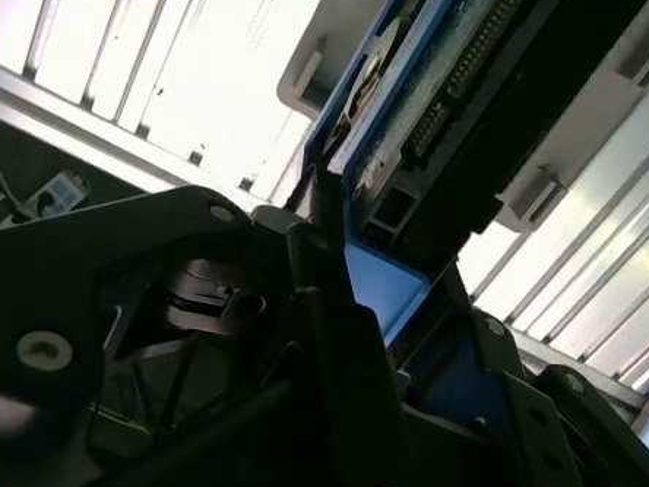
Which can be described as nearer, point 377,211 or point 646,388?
point 377,211

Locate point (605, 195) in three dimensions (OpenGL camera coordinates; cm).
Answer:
(20.5, 3.5, -41.9)

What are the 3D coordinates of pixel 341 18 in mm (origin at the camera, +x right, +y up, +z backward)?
(11, 139, -363)

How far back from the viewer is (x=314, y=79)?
14.88 inches

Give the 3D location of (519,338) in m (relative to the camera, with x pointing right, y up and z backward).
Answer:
(0.163, -0.080, -0.479)

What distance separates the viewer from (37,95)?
39.4cm

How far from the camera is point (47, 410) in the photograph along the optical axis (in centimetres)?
6.0

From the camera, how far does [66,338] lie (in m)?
0.068

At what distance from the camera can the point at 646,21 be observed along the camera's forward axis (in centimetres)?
35.6

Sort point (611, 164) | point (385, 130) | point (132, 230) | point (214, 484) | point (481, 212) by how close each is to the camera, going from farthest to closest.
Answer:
point (611, 164) → point (385, 130) → point (481, 212) → point (132, 230) → point (214, 484)

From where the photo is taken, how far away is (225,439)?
71 millimetres

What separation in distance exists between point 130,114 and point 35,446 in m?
0.369

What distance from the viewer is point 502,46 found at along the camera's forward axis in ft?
0.339

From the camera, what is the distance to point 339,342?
0.085 metres

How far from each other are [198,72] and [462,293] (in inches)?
11.90

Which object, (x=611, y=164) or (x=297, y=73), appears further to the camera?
(x=611, y=164)

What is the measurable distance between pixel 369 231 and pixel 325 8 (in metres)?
0.280

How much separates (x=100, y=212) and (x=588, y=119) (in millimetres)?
370

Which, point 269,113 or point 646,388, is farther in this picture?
point 646,388

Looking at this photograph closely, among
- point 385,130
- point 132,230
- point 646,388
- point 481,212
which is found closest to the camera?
point 132,230

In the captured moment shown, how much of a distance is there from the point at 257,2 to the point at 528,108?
0.299m

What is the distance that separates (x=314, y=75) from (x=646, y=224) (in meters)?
0.269

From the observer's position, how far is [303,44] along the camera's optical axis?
372 mm
